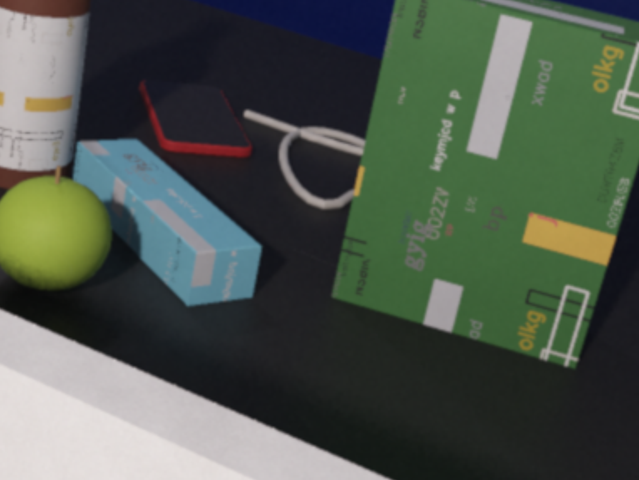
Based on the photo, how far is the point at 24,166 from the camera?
795 mm

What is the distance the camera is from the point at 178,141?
0.919 metres

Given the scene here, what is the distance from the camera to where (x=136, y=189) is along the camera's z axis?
2.461 feet

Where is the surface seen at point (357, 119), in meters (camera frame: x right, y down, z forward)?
(0.034, -0.109, 1.078)

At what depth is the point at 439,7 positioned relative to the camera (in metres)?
0.662

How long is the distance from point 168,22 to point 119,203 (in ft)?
1.765

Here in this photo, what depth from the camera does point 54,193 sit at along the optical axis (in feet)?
2.167

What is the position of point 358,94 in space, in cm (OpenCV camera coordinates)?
(3.8, -14.1, 115.0)

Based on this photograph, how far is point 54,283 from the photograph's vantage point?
66.5cm

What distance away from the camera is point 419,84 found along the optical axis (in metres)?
0.681

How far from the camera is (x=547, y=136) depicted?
67.2 centimetres

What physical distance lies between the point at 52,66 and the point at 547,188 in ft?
1.073

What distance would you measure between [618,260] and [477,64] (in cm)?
28.3

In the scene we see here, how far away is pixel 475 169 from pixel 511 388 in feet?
0.417
